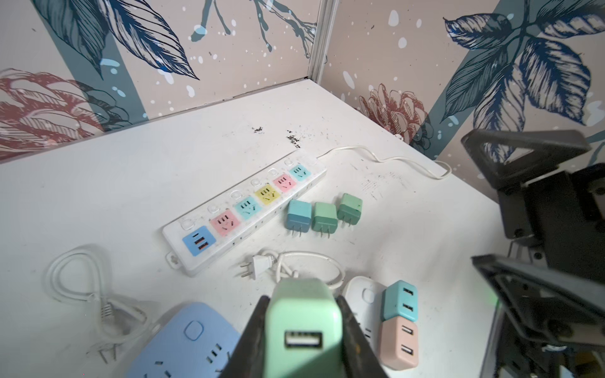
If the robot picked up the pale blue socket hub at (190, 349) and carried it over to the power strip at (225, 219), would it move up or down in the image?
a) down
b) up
b

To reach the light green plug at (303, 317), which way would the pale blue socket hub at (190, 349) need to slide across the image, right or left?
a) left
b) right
b

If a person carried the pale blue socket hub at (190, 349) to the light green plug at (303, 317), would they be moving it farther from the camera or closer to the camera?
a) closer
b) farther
a

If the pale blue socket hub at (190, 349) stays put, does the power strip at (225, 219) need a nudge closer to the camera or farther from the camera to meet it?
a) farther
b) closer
b

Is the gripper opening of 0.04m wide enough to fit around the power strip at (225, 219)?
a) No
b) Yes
a

